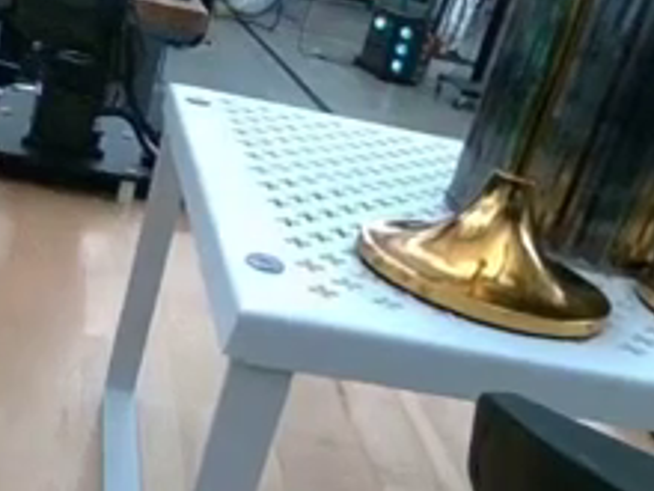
Prompt: What is the distance between the camera and point x=604, y=58, in centimetres?
Response: 27.3

Prompt: Does point x=554, y=206 appear closer to the camera than point x=75, y=334 in this picture? Yes or no?
Response: Yes.

Prompt: Can you tell how far point x=405, y=7 is from the camera, in centimetres?
Response: 395.3

Prompt: Is point x=628, y=465 further back in the scene than point x=120, y=367? Yes or no?
Response: No.

Prompt: Guess how far point x=447, y=462 is from the lens. Use centimetres.
Response: 49.2

